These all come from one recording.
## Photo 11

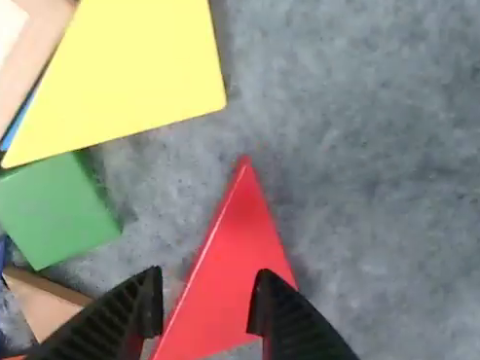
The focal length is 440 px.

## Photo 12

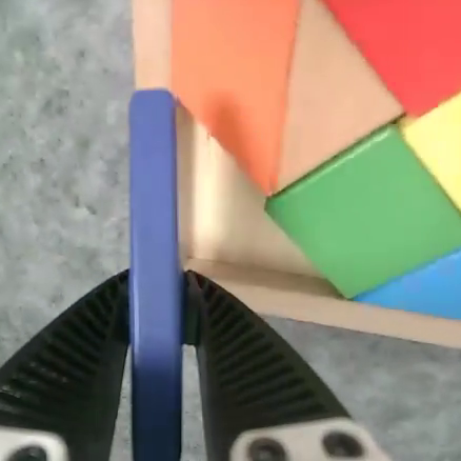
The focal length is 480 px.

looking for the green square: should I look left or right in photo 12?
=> right
